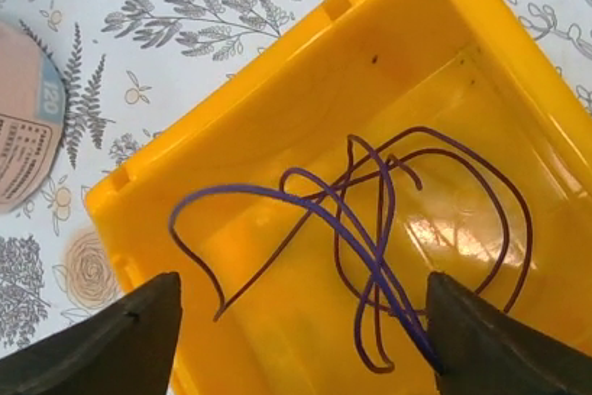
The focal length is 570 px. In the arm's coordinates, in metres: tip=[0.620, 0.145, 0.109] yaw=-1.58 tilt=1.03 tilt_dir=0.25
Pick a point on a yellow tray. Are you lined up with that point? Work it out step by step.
Yellow tray: pixel (414, 45)
Going straight down, the gripper lands at: (385, 280)
Gap right in the image ≈ 0.020 m
Gap up in the image ≈ 0.079 m
Image right, in the arm's axes = (cos(yaw), sin(yaw)) = (cos(-1.58), sin(-1.58)) = (-0.009, -1.000)
Image up, in the arm's axes = (-sin(yaw), cos(yaw)) = (1.000, -0.009)
Move = gap right · image right + gap up · image up = 0.020 · (-0.009, -1.000) + 0.079 · (1.000, -0.009) = (0.079, -0.021) m
Goal = tip + move = (0.620, 0.145) + (0.079, -0.021) = (0.699, 0.124) m
Length of the move = √(0.079² + (-0.021)²) = 0.082 m
Lined up (within 0.02 m)? 0.082 ≥ 0.02, so no
